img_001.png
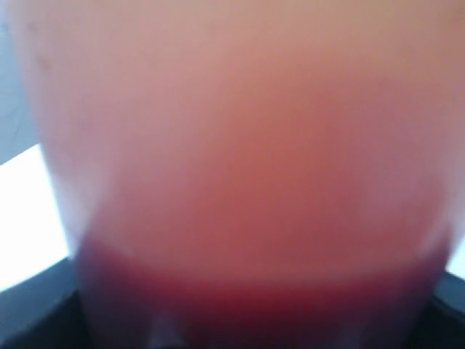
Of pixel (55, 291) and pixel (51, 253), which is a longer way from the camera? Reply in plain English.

Of pixel (55, 291) and pixel (51, 253), the more remote from the camera is pixel (51, 253).

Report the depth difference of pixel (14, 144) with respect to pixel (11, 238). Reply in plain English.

Relative to the camera, pixel (14, 144) is deeper than pixel (11, 238) by 50.9 centimetres.

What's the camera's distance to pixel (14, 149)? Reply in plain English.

Looking through the camera, pixel (14, 149) is about 81.2 centimetres away.

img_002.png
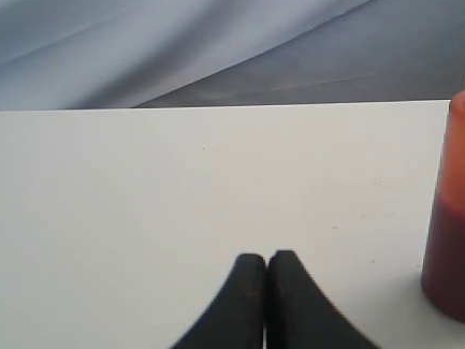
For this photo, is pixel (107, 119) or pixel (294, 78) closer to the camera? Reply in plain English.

Measured from the camera, the closer of pixel (107, 119) and pixel (294, 78) is pixel (107, 119).

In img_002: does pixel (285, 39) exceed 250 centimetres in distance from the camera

nope

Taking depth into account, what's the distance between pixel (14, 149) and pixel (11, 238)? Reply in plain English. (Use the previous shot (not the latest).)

From pixel (14, 149) to pixel (11, 238) it is 59.7 centimetres.

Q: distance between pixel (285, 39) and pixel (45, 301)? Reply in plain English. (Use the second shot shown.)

Straight-line distance, pixel (285, 39) to pixel (45, 301): 83.4 centimetres.

